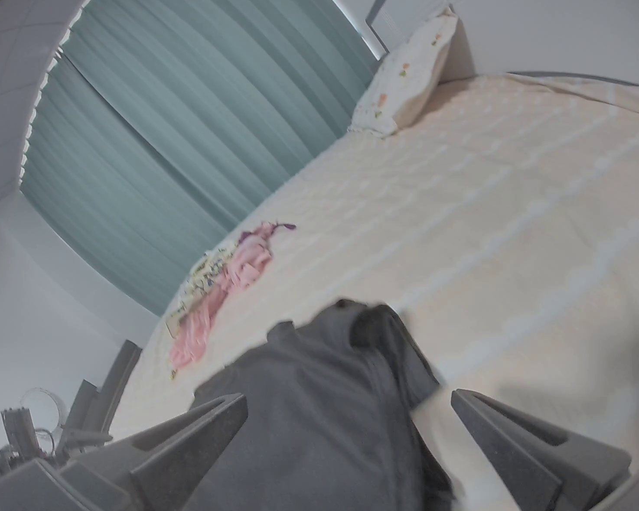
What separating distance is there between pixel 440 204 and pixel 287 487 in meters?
0.314

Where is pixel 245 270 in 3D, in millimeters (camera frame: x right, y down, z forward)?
(-165, 30, 489)

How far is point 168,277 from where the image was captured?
6.959 ft

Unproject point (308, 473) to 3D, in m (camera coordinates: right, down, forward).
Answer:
(-0.011, 0.139, 0.105)

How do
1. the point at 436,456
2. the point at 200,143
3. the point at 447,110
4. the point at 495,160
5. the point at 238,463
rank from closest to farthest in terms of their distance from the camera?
1. the point at 436,456
2. the point at 238,463
3. the point at 495,160
4. the point at 447,110
5. the point at 200,143

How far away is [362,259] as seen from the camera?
0.280m

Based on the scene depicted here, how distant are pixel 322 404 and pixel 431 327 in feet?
0.334

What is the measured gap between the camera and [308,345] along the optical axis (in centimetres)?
17.3

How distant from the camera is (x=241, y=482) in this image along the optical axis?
123mm

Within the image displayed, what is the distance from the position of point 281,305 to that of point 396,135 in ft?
1.669

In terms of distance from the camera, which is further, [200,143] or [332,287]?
[200,143]

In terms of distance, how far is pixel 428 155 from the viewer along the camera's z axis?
355 millimetres

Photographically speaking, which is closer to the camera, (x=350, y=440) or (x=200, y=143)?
(x=350, y=440)

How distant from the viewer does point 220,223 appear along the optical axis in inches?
70.73

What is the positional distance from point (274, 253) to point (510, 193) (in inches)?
18.05

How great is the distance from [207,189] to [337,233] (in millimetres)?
1635

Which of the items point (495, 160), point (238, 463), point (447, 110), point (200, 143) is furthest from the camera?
point (200, 143)

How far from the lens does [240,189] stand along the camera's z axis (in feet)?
5.462

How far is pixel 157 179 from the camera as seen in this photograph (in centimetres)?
157.7

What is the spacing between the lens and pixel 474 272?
0.523ft

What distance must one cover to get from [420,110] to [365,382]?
68.1 centimetres

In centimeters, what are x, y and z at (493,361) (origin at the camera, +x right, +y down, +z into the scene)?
(10.8, 6.4, 10.5)

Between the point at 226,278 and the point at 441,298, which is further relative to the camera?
the point at 226,278
